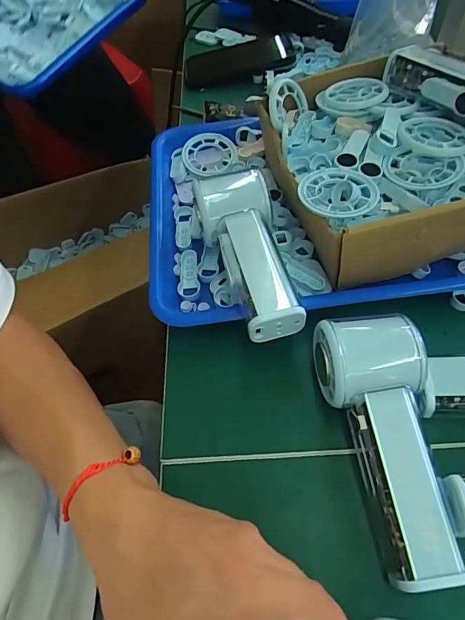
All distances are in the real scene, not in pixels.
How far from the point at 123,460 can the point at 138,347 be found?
372 mm

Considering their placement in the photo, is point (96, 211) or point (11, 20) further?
point (96, 211)

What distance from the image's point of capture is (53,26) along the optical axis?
0.528 m

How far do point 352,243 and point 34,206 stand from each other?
0.719 m

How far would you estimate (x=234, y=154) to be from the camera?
0.411 metres

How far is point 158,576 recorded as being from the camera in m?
0.184

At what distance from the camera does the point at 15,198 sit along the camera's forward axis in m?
0.748

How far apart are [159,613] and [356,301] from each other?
0.722 ft

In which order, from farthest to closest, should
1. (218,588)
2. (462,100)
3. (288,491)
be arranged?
(462,100) → (288,491) → (218,588)

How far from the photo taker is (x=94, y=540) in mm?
202

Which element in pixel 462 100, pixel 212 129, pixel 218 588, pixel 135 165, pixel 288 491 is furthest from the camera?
pixel 135 165

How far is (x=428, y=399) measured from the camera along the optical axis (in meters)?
0.255

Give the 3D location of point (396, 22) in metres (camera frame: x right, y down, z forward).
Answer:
(0.166, -0.291, 0.384)

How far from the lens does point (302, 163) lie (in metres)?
0.323

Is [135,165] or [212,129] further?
[135,165]

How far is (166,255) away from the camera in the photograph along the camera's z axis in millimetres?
350

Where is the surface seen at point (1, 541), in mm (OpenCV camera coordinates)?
(-144, 144, 252)

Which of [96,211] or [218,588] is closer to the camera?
[218,588]

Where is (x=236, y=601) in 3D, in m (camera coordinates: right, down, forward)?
(0.002, 0.123, 0.173)

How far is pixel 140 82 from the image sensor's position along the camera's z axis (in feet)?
2.922

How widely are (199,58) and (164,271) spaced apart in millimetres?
378

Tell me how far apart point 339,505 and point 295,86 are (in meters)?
0.342

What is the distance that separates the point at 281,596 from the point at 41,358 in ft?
0.679
